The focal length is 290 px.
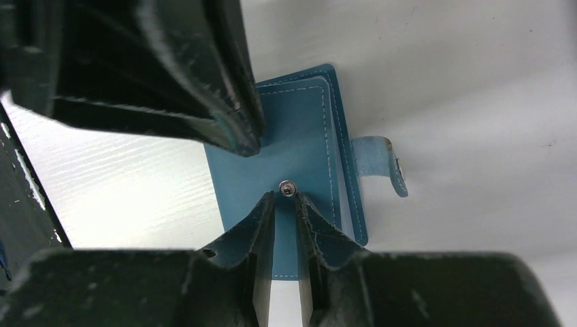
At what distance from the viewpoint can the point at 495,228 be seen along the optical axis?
15.7 cm

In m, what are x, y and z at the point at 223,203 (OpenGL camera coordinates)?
(-0.035, -0.021, -0.163)

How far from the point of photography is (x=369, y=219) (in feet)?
0.56

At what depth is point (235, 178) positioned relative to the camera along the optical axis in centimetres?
15.8

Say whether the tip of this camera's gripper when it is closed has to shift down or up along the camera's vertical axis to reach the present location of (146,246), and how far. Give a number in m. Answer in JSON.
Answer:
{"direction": "down", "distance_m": 0.041}

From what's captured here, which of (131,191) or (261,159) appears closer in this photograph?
(261,159)

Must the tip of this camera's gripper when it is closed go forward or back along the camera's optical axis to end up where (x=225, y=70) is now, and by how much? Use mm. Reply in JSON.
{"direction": "back", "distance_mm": 59}

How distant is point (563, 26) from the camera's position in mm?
132

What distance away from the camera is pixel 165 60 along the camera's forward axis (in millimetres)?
62

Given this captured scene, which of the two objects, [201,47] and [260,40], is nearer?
[201,47]

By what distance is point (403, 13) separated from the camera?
5.64 inches

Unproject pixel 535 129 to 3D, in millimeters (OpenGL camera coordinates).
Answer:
(122, 17, -143)

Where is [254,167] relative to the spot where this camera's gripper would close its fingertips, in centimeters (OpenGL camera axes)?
(-1.6, 1.5, -0.4)

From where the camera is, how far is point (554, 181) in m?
0.15

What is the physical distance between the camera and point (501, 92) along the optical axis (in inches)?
5.60

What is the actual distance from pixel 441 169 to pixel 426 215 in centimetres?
2.7

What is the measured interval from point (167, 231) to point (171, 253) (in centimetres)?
18.2

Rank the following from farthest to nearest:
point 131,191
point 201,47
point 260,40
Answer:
point 131,191 → point 260,40 → point 201,47

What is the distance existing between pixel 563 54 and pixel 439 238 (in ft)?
0.34

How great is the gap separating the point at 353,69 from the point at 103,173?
6.92 inches

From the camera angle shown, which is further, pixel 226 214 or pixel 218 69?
pixel 226 214

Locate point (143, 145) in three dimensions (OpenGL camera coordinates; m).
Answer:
(-0.092, 0.012, -0.188)

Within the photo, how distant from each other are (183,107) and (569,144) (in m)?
0.18

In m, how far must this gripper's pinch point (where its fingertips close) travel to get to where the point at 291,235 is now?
0.02

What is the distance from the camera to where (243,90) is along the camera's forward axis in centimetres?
10.9

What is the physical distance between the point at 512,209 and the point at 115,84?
0.19 m

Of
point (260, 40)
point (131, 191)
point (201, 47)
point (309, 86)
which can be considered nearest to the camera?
point (201, 47)
